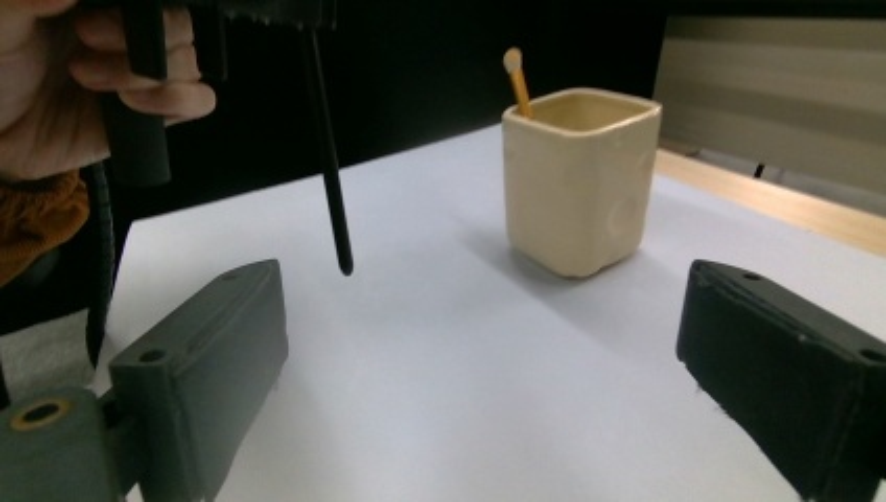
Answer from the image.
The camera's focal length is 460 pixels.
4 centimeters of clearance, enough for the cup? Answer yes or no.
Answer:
No
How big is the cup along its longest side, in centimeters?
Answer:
My estimate is 13.8 centimeters.
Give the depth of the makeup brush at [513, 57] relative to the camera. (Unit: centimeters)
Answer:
Estimated at 31.0 centimeters.
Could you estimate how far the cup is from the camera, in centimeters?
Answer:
26.5 centimeters, roughly.
